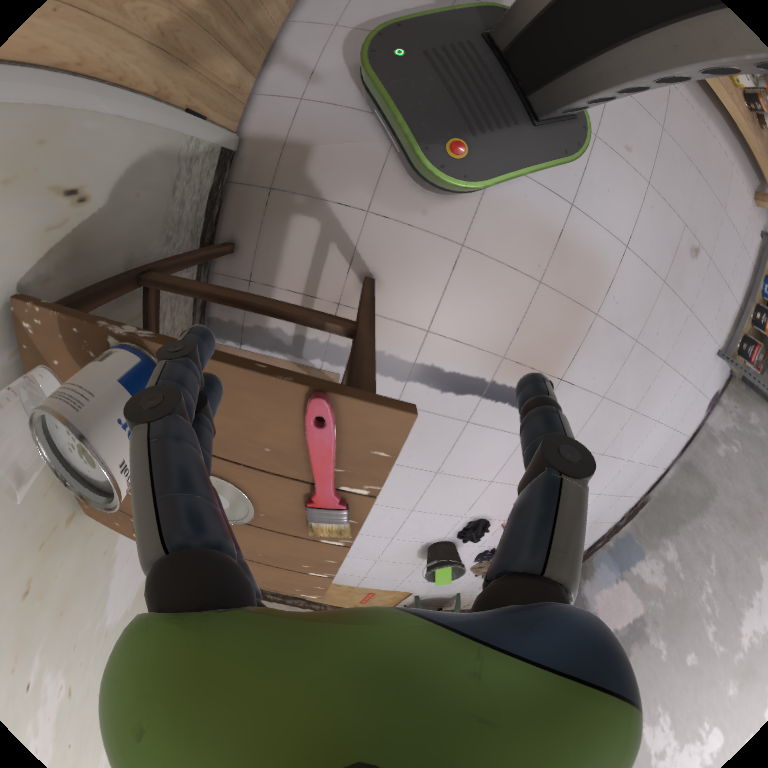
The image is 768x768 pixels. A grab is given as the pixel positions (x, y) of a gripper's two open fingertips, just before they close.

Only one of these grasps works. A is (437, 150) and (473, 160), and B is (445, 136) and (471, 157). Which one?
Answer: B

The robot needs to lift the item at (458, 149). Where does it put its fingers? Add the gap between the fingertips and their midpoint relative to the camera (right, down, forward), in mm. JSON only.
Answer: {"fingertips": [[448, 138], [466, 157]], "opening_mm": 57, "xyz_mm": [153, -490, 496]}

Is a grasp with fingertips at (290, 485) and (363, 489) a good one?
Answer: Yes

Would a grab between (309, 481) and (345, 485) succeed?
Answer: Yes

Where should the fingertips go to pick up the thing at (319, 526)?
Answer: [[305, 476], [345, 479]]

